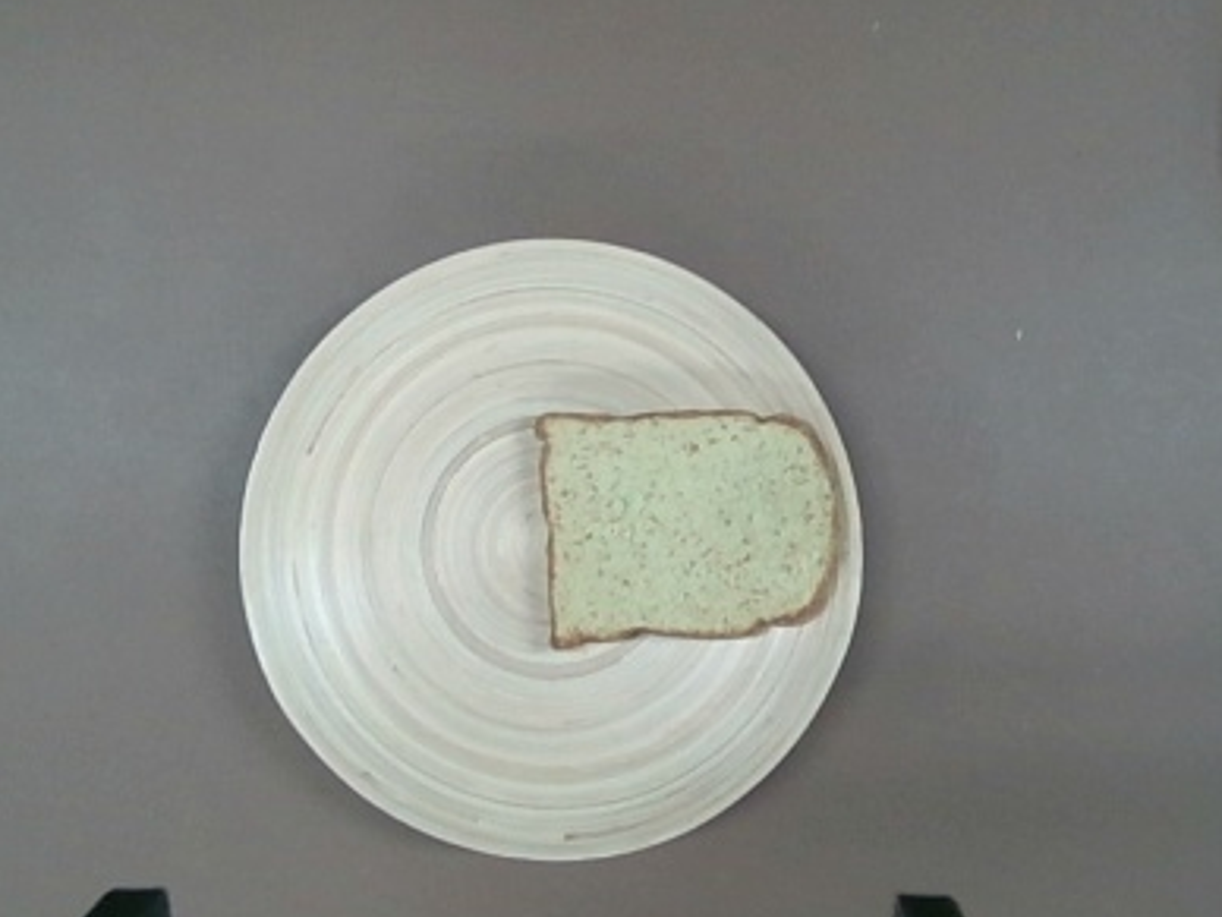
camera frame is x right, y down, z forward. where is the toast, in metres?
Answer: (0.037, 0.008, 0.590)
